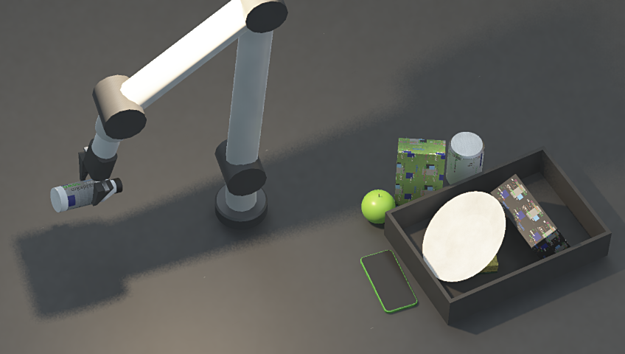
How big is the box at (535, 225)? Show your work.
True span: about 17.8 cm
Opposite edges: (503, 183), (555, 252)
Span in pixels = sqrt((555 - 503)^2 + (252 - 183)^2) = 86 px
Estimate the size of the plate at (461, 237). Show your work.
True span: about 19.6 cm
Opposite edges: (430, 269), (498, 202)
Span in pixels = sqrt((498 - 430)^2 + (269 - 202)^2) = 95 px
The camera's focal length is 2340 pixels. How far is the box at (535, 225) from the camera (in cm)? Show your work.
Distance from the camera = focal length * true span / span in pixels = 2340 * 17.8 / 86 = 484.3 cm
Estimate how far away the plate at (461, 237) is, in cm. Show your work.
Distance from the camera = focal length * true span / span in pixels = 2340 * 19.6 / 95 = 482.8 cm
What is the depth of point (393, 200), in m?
4.815
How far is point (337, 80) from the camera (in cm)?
508.4
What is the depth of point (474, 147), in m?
4.823
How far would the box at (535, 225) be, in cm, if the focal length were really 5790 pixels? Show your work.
Distance from the camera = focal length * true span / span in pixels = 5790 * 17.8 / 86 = 1198.4 cm
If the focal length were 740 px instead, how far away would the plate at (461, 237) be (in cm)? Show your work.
Distance from the camera = focal length * true span / span in pixels = 740 * 19.6 / 95 = 152.7 cm
